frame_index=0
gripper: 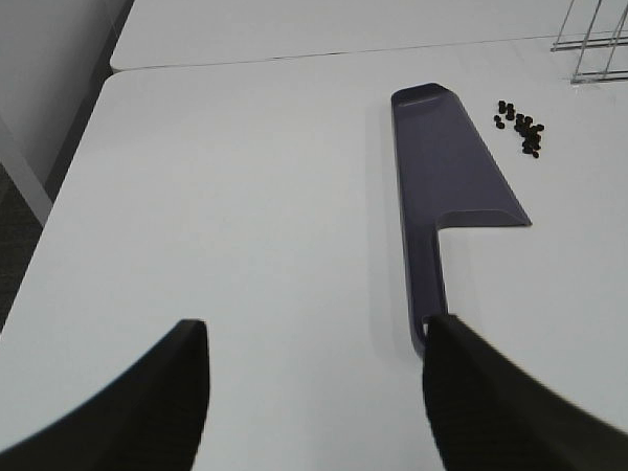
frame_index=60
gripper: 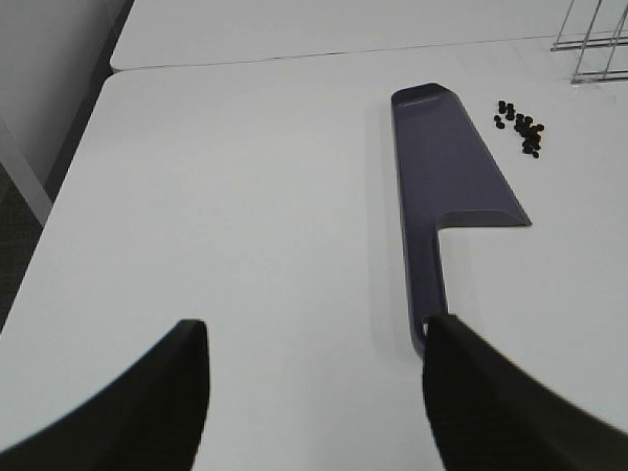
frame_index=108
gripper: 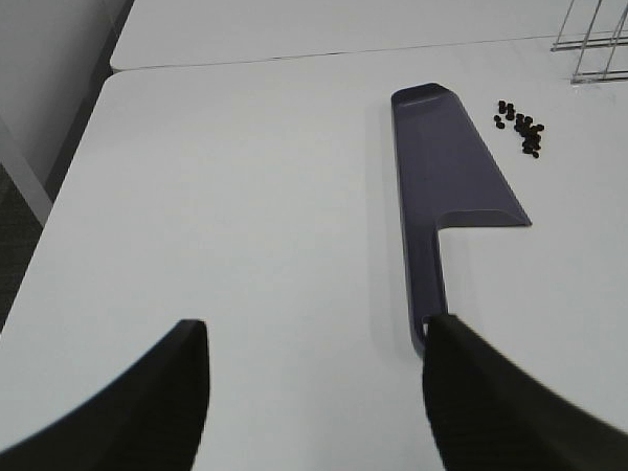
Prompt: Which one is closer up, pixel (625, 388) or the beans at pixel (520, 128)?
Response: Pixel (625, 388)

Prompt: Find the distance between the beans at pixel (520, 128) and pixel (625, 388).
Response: Approx. 271 millimeters

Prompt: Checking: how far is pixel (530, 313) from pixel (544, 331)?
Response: Approx. 16 millimeters

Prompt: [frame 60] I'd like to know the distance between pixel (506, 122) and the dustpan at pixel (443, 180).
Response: Approx. 112 millimeters

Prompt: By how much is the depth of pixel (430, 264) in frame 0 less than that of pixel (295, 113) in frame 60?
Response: 134 millimeters

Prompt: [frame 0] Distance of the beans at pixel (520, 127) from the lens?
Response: Approx. 527 millimeters

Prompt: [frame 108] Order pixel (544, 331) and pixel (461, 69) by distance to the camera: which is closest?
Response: Pixel (544, 331)

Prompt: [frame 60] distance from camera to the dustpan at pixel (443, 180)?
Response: Approx. 487 millimeters

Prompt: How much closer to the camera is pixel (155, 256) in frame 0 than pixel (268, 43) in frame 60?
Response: 203 millimeters

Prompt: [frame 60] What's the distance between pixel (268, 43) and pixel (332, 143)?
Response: Approx. 211 millimeters

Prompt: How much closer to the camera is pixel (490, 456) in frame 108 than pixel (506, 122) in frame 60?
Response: 450 millimeters

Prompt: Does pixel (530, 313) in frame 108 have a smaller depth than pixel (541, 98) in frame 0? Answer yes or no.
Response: Yes

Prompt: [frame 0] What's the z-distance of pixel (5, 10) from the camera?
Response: Approx. 499 millimeters

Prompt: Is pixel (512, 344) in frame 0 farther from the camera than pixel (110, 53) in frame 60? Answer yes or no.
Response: No

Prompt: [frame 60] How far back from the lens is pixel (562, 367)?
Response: Approx. 369 millimeters

